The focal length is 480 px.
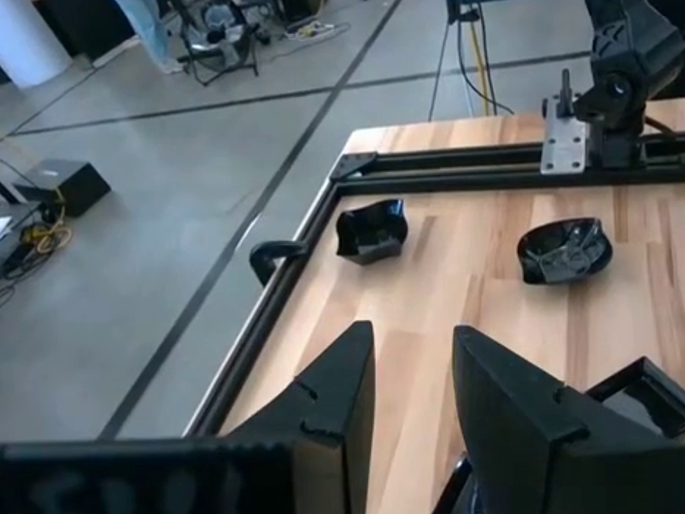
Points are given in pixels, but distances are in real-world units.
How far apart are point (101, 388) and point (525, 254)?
1822 millimetres

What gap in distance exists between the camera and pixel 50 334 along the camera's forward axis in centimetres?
221.4

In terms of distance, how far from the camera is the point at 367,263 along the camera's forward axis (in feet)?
1.908

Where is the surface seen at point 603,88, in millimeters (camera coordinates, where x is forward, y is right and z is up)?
(469, 268, 172)

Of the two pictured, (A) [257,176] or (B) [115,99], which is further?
(B) [115,99]

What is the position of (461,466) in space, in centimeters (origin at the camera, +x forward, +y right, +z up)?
(36.6, 9.4, -16.5)

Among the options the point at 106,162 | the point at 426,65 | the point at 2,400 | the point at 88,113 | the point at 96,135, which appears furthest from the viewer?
the point at 88,113

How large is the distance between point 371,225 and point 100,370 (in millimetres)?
1737

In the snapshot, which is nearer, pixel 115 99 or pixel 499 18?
pixel 499 18

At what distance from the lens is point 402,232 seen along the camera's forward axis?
567 millimetres

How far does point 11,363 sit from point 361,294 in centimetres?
221.5

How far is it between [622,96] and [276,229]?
1.853 metres

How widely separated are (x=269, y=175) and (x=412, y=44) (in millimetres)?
1508

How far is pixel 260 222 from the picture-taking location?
2.305 m

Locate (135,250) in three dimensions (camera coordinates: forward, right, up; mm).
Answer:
(2504, -1056, 33)

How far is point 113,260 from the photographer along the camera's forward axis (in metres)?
2.501

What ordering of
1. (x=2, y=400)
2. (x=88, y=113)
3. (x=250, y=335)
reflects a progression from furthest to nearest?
(x=88, y=113)
(x=2, y=400)
(x=250, y=335)

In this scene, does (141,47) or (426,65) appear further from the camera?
(141,47)

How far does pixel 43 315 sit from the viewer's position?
2.349m

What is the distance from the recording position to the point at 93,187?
9.823 feet

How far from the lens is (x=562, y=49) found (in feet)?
8.525

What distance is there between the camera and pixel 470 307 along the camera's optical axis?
19.11 inches

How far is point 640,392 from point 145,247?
8.116ft
